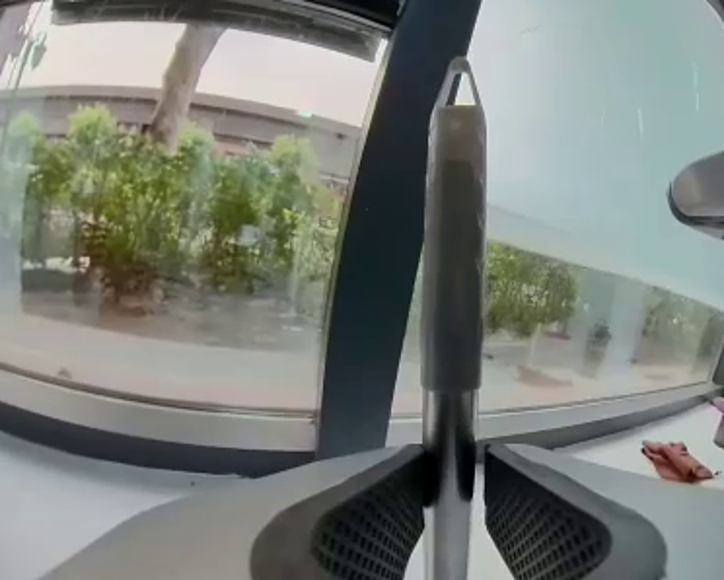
depth at point <676, 341> = 0.55 meters
dark post (x, y) = <415, 135>
point <508, 88> rearward offset from point <442, 269> = 0.27 meters
